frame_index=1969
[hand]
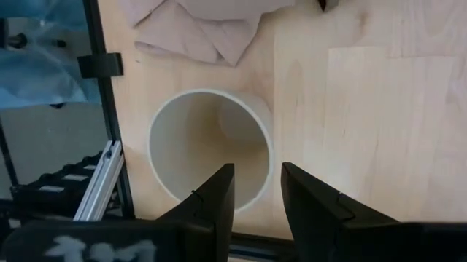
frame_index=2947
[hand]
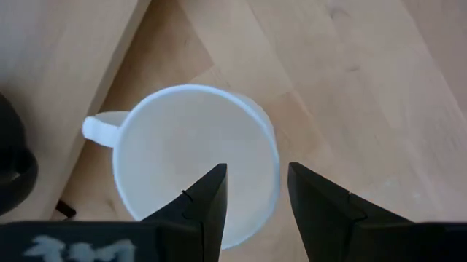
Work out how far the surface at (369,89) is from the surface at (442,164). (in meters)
0.082m
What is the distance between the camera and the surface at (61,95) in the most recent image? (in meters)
0.173m
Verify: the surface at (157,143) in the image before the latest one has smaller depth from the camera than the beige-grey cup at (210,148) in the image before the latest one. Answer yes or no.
Yes
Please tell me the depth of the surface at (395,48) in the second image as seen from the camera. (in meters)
0.174m
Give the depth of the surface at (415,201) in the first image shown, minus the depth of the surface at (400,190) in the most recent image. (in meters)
0.033m
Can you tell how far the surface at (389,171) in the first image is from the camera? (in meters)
0.221m
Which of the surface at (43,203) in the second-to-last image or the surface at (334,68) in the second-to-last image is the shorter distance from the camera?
The surface at (334,68) in the second-to-last image
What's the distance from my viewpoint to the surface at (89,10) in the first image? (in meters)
0.251m
